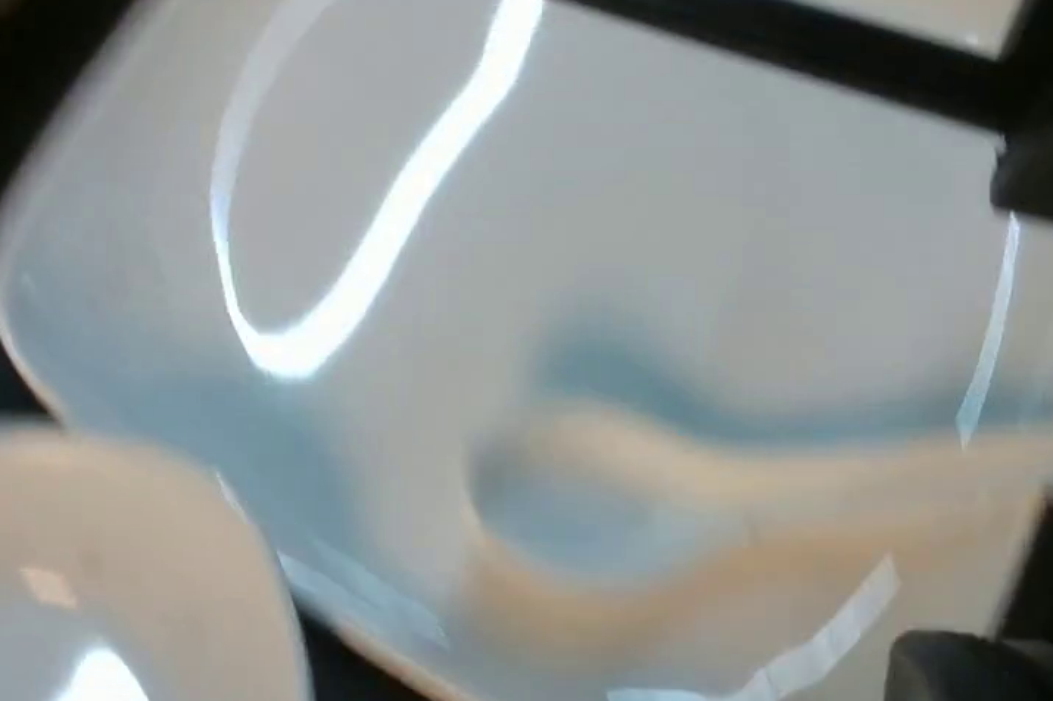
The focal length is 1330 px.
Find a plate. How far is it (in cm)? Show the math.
Pixel: (454, 208)
Edges: (55, 121), (1017, 563)
Size in the image = sqrt((1017 - 55)^2 + (563 - 121)^2) = 1059 px
Real size: about 24.7 cm
Depth = focal length * real size / size in the image = 1330 * 24.7 / 1059 = 31.0 cm
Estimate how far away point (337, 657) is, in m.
0.293
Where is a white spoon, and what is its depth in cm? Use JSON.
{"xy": [719, 533], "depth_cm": 30.7}
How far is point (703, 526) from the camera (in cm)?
30.7
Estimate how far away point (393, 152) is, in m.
0.325
